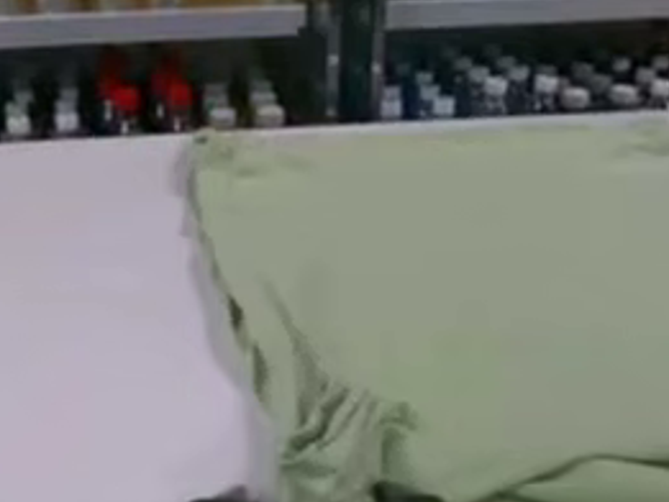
Seen from the camera, the surface at (175, 300) lies at a depth of 335 mm.
The surface at (234, 24) sits 1160 mm from the camera.
Ranking the surface at (665, 11) and the surface at (14, 195) by depth, the farther comes out as the surface at (665, 11).
Seen from the camera, the surface at (470, 170) lies at a depth of 458 mm.
Comparing the surface at (103, 236) with the surface at (152, 446), the object at greater depth is the surface at (103, 236).
